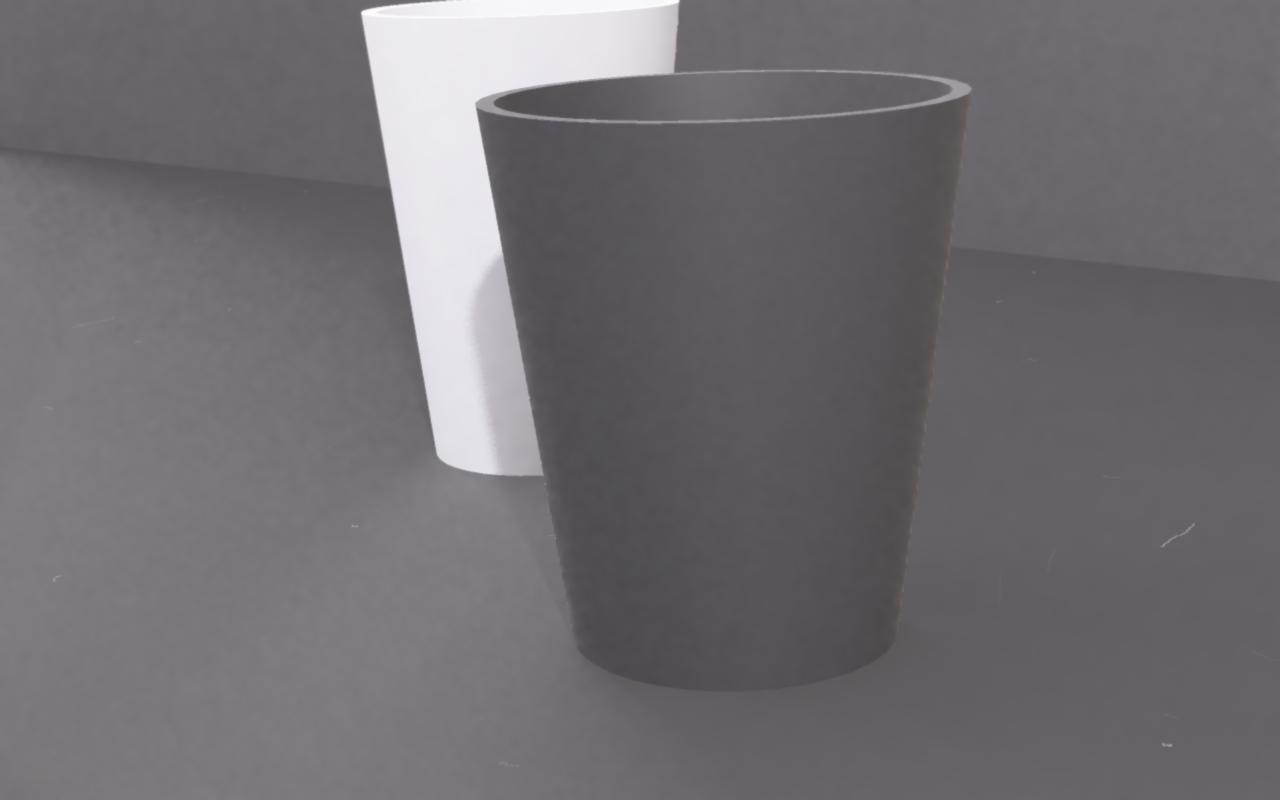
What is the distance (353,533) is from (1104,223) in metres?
0.34

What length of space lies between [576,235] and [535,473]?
15.1 cm

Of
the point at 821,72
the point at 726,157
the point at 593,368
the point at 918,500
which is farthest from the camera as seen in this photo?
the point at 918,500

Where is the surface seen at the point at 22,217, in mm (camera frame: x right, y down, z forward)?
(-260, -77, 855)

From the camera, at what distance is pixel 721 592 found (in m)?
0.32

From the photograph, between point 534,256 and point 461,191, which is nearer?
point 534,256

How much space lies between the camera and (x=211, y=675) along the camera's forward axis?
345 millimetres

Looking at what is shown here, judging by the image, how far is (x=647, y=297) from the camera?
308 mm

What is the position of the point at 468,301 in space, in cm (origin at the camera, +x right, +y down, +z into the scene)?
(-3.7, -2.2, 44.4)

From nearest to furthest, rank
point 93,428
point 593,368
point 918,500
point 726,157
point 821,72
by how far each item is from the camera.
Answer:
1. point 726,157
2. point 593,368
3. point 821,72
4. point 918,500
5. point 93,428

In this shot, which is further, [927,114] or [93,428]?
[93,428]

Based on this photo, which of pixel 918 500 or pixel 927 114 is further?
pixel 918 500

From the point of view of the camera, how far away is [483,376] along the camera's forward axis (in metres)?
0.45

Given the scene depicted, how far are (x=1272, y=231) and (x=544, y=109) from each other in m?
0.35

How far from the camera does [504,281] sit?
44.0 centimetres

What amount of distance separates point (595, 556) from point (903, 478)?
5.2 centimetres

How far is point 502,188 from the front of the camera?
1.059ft

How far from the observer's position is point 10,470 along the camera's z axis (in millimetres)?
474

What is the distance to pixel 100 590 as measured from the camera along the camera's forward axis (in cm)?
38.9

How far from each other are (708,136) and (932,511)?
5.78 inches

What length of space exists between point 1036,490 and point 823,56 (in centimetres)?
33.5

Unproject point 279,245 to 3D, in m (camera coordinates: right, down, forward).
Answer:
(-0.136, -0.058, 0.765)

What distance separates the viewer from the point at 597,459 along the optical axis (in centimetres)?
32.4
